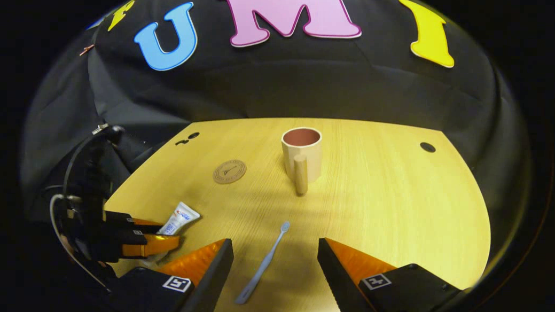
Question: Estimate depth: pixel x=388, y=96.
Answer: 42.0 centimeters

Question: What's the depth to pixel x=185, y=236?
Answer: 27.1 centimeters

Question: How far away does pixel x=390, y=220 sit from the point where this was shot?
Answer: 23.5 centimeters

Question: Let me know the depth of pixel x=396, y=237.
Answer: 20.5 centimeters

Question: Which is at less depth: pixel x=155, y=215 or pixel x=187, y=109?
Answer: Pixel x=155, y=215

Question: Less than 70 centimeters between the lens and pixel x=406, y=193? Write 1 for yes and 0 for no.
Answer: 1

